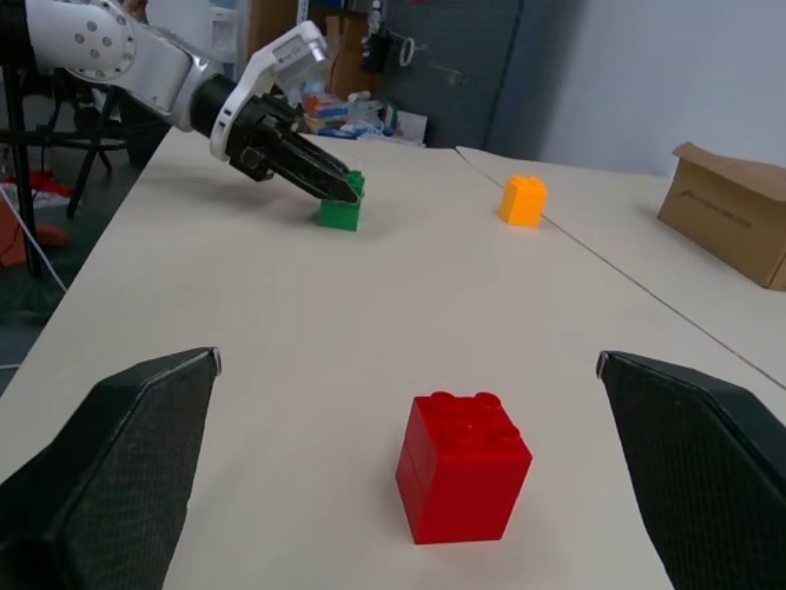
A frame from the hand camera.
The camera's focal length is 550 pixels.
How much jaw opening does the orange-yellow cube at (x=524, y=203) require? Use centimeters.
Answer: 3.7
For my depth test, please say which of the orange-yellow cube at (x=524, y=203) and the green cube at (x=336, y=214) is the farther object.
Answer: orange-yellow cube
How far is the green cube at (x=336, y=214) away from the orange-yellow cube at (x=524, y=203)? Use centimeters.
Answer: 19.3
